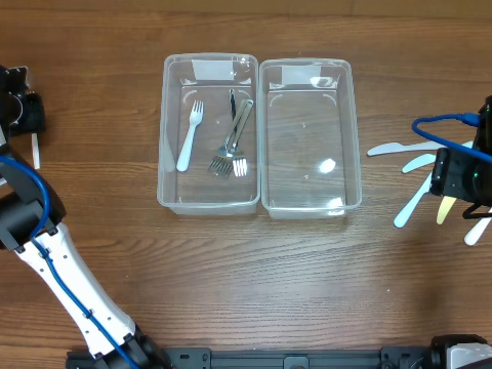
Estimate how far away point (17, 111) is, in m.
0.831
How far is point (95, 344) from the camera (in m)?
0.660
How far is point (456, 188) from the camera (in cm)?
62.8
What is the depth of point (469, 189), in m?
0.610
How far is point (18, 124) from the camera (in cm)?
85.4
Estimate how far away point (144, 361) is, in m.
0.679
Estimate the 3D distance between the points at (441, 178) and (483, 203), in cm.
6.3
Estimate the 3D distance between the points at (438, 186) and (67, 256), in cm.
52.1
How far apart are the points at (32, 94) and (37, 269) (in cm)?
40.0
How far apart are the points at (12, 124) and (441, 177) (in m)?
0.744
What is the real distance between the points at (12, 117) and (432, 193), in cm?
72.2
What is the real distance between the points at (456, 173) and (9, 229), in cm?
59.3
